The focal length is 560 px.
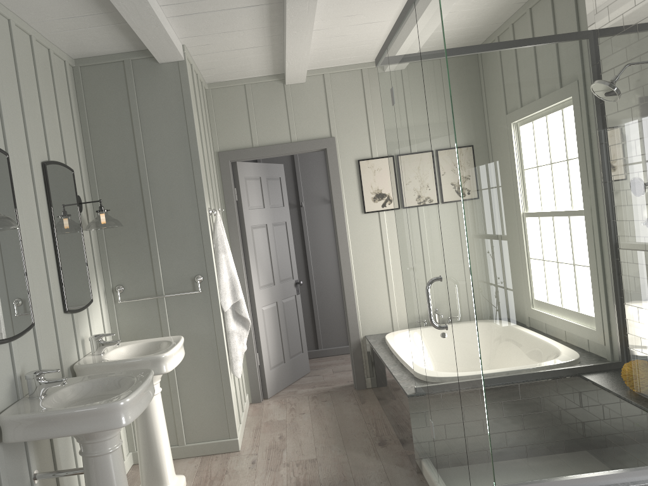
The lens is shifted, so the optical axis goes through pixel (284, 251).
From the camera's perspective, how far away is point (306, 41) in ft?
12.0

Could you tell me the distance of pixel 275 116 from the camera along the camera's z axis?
4772mm

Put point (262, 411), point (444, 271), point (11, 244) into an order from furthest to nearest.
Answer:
point (262, 411), point (11, 244), point (444, 271)

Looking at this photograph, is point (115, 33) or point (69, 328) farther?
point (115, 33)

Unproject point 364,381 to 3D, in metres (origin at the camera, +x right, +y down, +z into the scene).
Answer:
(0.69, 1.13, 4.87)

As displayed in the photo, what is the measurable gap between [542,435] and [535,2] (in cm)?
150

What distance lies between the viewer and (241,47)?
155 inches

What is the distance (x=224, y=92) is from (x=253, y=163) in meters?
0.67

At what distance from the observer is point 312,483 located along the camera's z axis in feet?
10.7

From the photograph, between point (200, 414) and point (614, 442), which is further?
point (200, 414)

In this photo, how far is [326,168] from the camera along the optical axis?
20.0ft

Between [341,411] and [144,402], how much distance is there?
2281mm

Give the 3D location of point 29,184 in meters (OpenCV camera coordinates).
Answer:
(-1.31, -0.34, 2.86)

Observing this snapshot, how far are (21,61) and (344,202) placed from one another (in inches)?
107

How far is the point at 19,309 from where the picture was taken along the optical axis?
2.56 m

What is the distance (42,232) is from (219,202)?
1.98 metres

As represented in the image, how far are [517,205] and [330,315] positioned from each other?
14.2 feet

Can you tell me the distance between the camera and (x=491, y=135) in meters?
1.93

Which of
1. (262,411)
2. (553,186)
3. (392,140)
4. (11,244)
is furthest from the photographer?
(262,411)

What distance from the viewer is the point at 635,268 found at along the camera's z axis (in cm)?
195

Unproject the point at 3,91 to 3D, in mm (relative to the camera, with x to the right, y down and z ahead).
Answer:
(-1350, -770, 2685)

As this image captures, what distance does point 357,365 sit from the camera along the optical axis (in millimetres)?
4856
